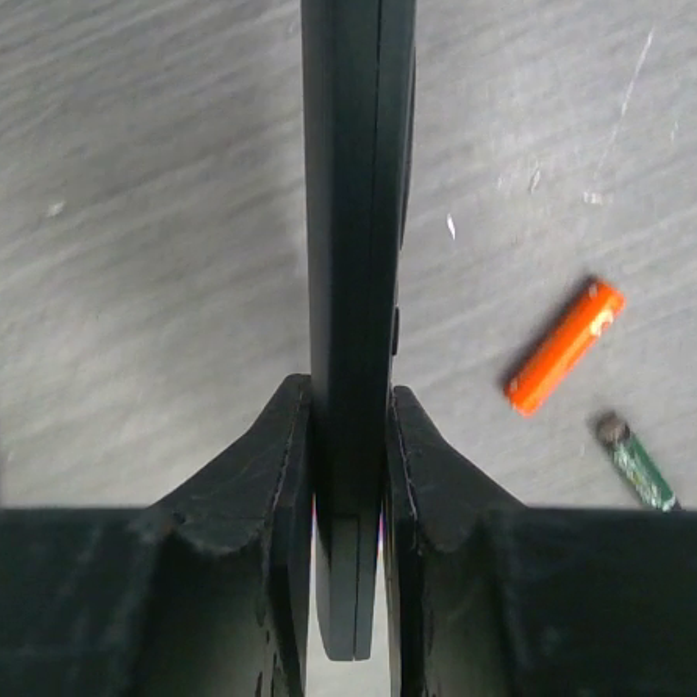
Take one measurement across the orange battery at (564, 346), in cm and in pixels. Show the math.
Actual span ≈ 4.3 cm
Endpoints: (514, 406), (613, 289)
Span in pixels = √((613 − 514)² + (406 − 289)²) = 153 px
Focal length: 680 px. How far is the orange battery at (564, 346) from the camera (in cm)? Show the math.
Depth = focal length × actual span ÷ span in pixels = 680 × 4.3 ÷ 153 = 19.1 cm
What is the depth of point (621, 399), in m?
0.207
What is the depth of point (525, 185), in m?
0.182
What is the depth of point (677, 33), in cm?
17.2
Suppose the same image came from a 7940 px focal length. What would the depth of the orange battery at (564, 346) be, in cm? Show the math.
Depth = focal length × actual span ÷ span in pixels = 7940 × 4.3 ÷ 153 = 223.2 cm
